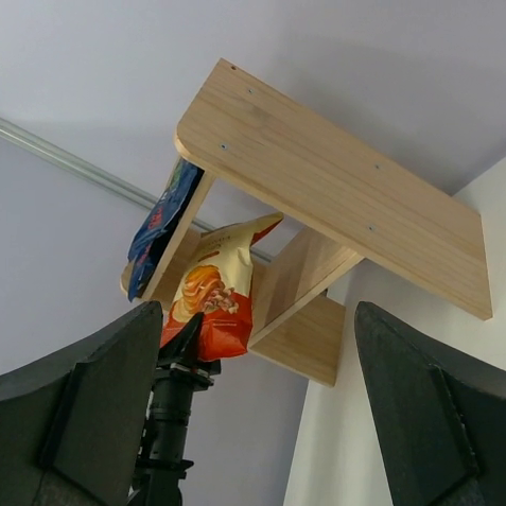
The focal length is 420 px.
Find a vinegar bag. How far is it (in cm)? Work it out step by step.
Position in the image: (215, 286)
Endpoints: (200, 357), (236, 224)
Size in the image = √((236 - 200)² + (357 - 224)²) = 138 px
Physical size ≈ 22.4 cm
Depth = focal length · physical size / size in the image = 420 · 22.4 / 138 = 68.2 cm
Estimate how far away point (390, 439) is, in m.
0.112
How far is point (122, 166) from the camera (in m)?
0.966
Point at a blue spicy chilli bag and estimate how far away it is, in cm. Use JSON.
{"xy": [152, 239], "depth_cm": 60.5}
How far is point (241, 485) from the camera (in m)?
0.850
